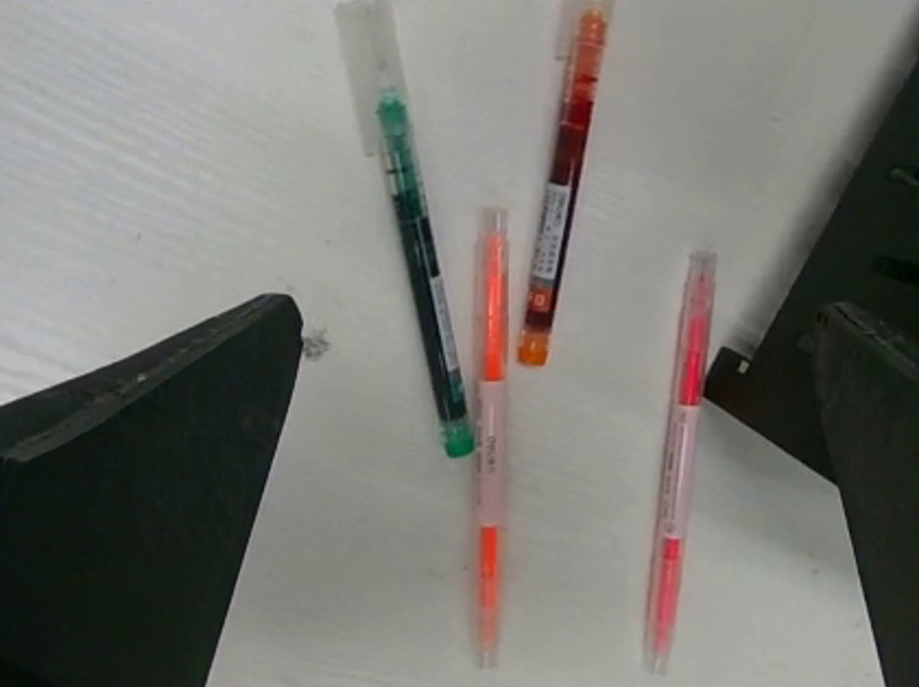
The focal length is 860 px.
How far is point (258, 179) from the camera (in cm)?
24.1
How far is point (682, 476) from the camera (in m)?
0.30
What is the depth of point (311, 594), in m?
0.26
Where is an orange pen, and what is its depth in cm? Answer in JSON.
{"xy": [492, 319], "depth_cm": 26.7}
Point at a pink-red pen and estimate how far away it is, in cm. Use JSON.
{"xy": [695, 323], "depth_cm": 29.4}
